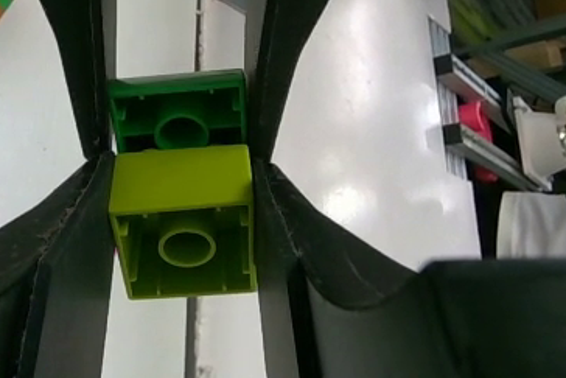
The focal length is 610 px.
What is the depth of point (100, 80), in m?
0.134
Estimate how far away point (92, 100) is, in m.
0.136
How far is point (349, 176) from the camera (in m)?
0.613
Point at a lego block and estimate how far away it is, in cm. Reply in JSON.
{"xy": [181, 201], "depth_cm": 13.1}
